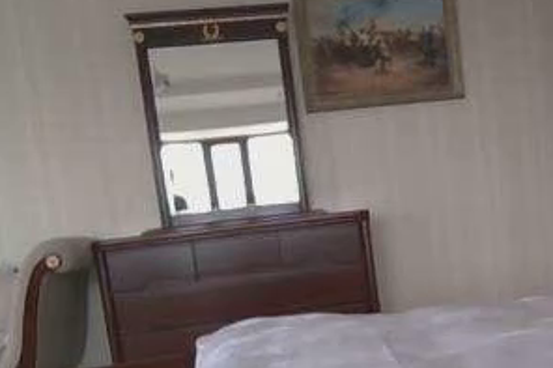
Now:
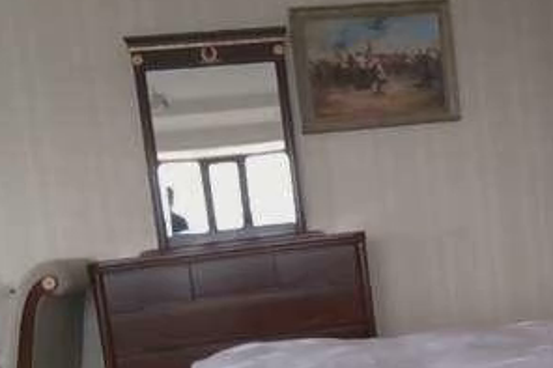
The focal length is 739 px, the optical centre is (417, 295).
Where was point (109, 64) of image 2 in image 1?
[110, 42]
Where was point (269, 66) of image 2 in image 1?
[272, 43]
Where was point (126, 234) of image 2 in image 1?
[129, 213]
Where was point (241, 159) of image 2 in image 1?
[244, 140]
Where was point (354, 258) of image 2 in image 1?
[357, 236]
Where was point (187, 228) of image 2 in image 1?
[190, 208]
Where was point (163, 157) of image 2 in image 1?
[165, 138]
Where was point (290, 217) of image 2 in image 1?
[293, 196]
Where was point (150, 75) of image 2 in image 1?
[152, 53]
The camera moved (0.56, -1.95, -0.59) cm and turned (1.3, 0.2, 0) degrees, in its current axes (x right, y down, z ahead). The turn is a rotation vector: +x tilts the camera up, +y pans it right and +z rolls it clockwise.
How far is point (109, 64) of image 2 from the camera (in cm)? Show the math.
Match in image 1: (110, 42)
Lens distortion: small
Corrected for the turn = (110, 42) rotated by (-1.3, -0.2, 0) degrees = (109, 60)
Disparity in y = 60 - 64 = -4 px, too small to triangulate
Estimated depth ≈ 344.2 cm
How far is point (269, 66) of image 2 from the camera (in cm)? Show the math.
Match in image 1: (272, 43)
Lens distortion: small
Corrected for the turn = (272, 43) rotated by (-1.3, -0.2, 0) degrees = (270, 61)
Disparity in y = 61 - 66 = -5 px, too small to triangulate
Estimated depth ≈ 354.1 cm
